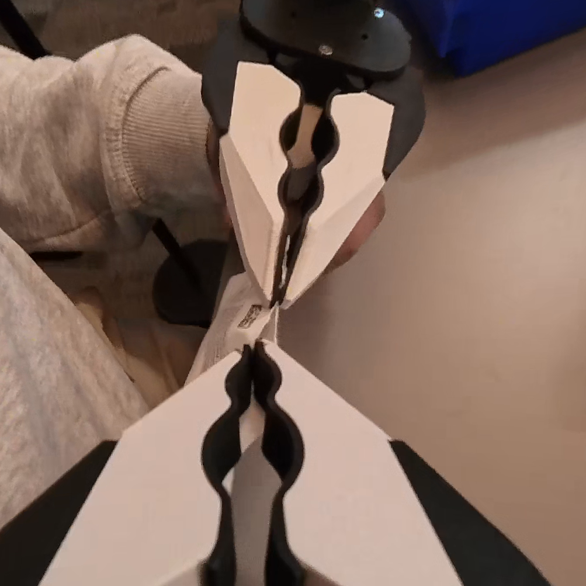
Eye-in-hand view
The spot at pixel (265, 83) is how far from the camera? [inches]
It's about 7.8 inches away.
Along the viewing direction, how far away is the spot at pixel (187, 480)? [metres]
Depth: 0.079 metres.
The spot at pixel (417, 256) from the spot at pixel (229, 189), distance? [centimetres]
approx 16.2 centimetres
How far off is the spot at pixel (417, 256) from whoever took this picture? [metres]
0.304 metres or so.
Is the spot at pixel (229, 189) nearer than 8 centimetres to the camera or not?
no
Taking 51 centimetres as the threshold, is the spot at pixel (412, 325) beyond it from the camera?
no
